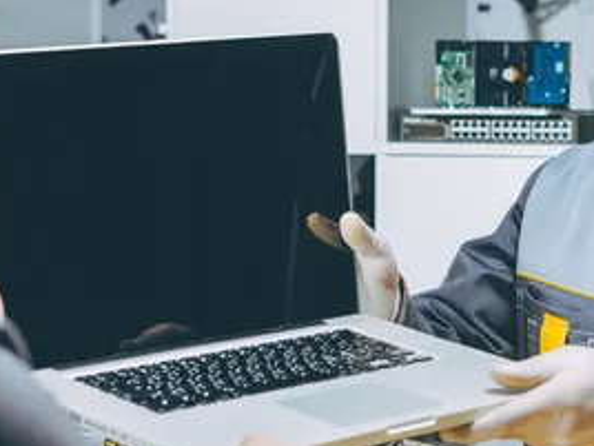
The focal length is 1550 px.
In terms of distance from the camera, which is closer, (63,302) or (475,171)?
(63,302)

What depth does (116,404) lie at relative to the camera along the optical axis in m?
1.28

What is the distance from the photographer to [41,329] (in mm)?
1389

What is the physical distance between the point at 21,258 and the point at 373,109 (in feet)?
4.37

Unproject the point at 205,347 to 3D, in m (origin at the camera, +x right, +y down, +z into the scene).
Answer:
(-0.08, 0.12, 1.45)

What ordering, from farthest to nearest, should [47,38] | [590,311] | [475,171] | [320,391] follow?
[47,38]
[475,171]
[590,311]
[320,391]

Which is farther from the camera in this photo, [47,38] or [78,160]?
[47,38]

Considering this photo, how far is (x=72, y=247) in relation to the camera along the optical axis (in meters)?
1.39

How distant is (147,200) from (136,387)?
0.61 feet

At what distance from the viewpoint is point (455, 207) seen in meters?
2.58

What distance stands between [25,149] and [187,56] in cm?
18

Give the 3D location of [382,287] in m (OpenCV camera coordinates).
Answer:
(0.09, 0.07, 1.68)

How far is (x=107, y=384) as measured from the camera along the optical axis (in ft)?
4.42

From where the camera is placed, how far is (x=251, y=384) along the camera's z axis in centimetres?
131

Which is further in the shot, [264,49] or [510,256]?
[510,256]

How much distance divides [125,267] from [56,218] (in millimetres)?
84

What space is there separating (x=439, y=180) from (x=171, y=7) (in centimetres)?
58

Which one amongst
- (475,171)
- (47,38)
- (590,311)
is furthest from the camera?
(47,38)

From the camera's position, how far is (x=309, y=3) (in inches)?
105

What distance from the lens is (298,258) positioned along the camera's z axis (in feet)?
4.94

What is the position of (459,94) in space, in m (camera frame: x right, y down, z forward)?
(0.28, -0.22, 2.64)

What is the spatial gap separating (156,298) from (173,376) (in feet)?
0.37

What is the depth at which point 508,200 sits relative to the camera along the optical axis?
2.55 m
